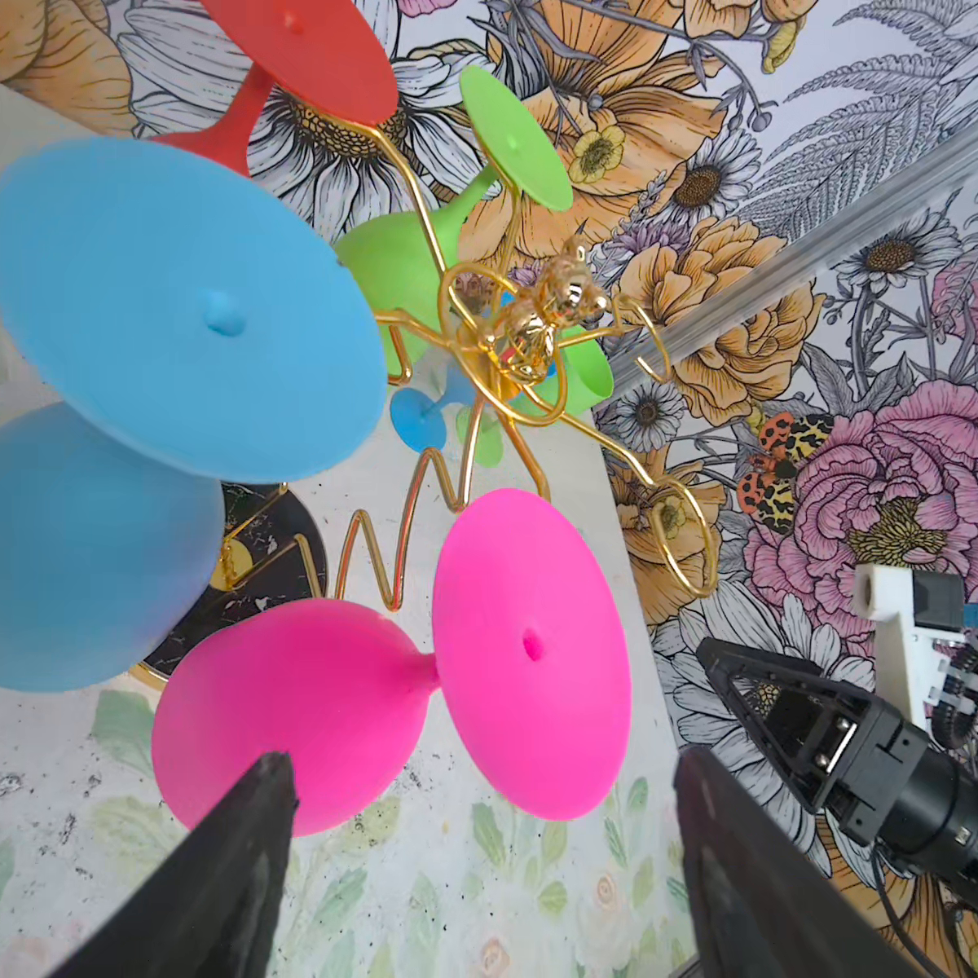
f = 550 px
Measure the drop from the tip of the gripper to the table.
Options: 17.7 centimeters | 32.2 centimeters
32.2 centimeters
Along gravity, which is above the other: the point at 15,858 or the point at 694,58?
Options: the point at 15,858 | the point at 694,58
the point at 694,58
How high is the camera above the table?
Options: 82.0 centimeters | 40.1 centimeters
40.1 centimeters
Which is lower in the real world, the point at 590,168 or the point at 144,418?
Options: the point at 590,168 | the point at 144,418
the point at 590,168
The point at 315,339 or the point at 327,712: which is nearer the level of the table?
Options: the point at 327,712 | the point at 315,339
the point at 327,712
